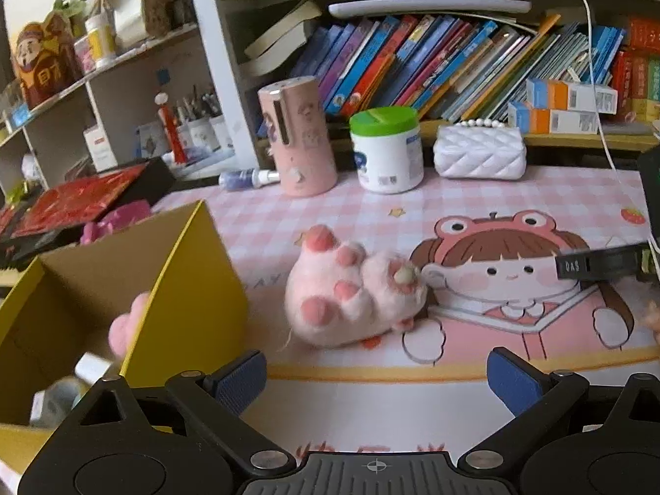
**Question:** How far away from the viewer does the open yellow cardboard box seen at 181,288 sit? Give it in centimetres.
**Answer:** 22.0 centimetres from the camera.

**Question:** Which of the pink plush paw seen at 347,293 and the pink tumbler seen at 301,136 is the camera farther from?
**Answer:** The pink tumbler is further away.

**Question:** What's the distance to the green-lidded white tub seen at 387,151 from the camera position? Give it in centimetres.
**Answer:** About 44.3 centimetres.

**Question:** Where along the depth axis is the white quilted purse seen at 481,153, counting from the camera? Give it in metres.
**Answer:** 0.448 metres, roughly.

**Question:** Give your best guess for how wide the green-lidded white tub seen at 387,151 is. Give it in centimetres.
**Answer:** Just about 8.9 centimetres.

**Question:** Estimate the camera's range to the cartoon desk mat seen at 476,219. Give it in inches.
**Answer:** Approximately 16.2 inches.

